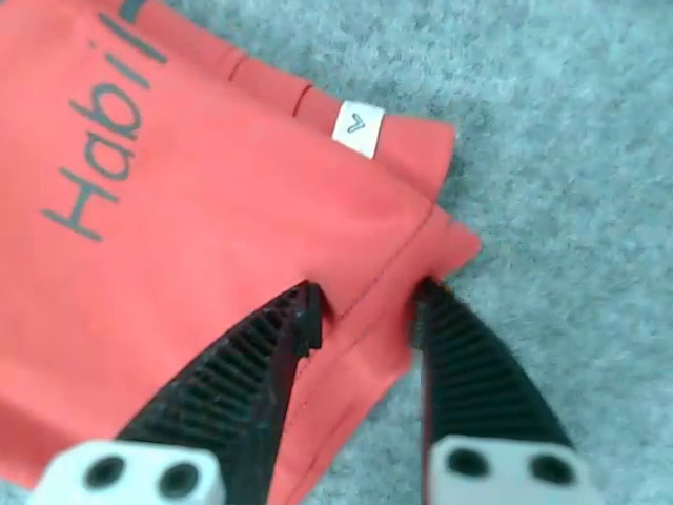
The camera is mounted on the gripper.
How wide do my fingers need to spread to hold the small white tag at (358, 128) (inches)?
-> 0.5 inches
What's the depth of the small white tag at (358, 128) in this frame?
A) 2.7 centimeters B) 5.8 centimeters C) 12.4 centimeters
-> C
